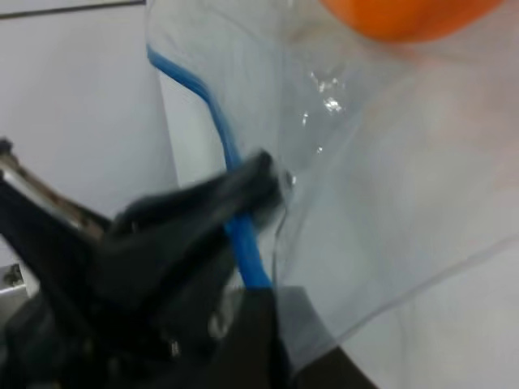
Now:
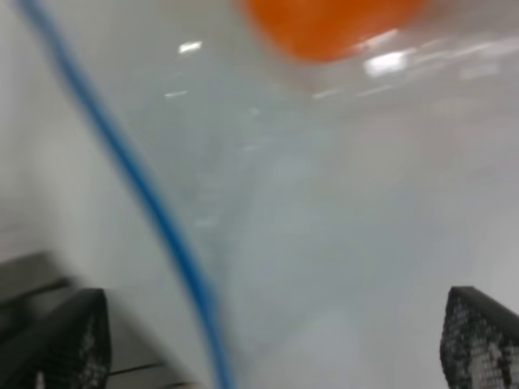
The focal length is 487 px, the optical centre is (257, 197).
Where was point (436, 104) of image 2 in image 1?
out of view
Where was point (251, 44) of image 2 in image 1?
[416, 48]
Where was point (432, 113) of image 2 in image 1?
out of view
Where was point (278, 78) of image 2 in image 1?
[452, 82]
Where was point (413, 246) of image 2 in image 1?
out of view
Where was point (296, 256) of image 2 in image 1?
[492, 301]
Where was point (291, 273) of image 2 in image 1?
[487, 323]
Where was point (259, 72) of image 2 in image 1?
[427, 79]
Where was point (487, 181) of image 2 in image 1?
out of view
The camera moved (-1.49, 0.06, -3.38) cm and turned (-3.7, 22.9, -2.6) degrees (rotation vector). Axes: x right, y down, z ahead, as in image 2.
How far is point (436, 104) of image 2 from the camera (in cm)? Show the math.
Same point in image 1: out of view, so can't triangulate
Depth ≈ 22.1 cm
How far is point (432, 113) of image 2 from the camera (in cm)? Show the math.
Same point in image 1: out of view, so can't triangulate
Depth ≈ 22.3 cm
